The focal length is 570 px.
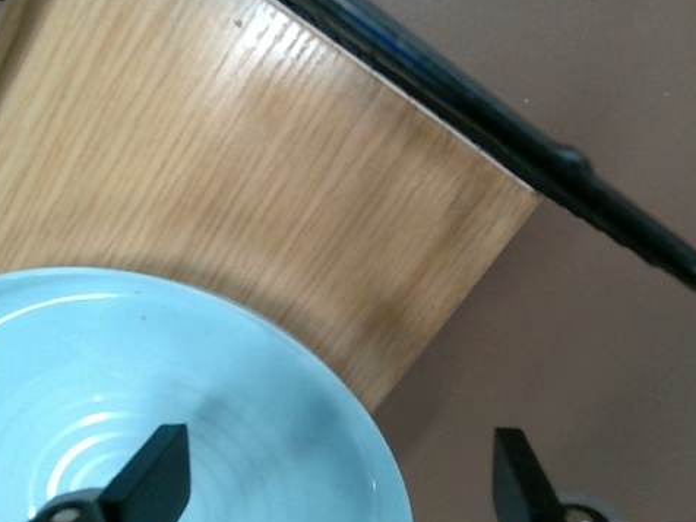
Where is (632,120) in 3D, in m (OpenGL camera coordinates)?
(0.159, 0.078, -0.302)

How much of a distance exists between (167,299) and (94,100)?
0.198ft

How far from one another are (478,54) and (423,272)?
7.06 inches

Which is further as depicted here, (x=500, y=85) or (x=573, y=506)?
(x=500, y=85)

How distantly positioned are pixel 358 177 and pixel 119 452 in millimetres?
117

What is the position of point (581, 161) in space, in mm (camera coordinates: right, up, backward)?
(30, 13, -69)

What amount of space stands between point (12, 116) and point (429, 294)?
0.13 m

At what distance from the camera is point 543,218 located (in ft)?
1.05

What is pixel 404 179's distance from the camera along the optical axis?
6.39 inches

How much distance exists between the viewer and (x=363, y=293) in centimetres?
17.3

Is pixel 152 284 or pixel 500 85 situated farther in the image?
pixel 500 85

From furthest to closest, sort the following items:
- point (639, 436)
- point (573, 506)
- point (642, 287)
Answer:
point (639, 436)
point (642, 287)
point (573, 506)

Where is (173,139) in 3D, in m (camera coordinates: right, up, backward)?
(-0.050, 0.035, -0.164)

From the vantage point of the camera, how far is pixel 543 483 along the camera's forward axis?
120mm

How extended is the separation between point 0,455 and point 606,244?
0.994 ft

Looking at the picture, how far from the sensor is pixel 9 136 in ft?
0.55

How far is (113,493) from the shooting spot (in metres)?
0.12

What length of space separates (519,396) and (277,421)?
0.723 feet

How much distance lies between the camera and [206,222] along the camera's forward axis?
0.560ft

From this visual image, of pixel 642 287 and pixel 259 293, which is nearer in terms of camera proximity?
pixel 259 293

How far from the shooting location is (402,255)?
0.552ft

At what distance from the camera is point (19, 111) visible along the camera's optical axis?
0.16 meters

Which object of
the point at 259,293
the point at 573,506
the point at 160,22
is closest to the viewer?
the point at 573,506
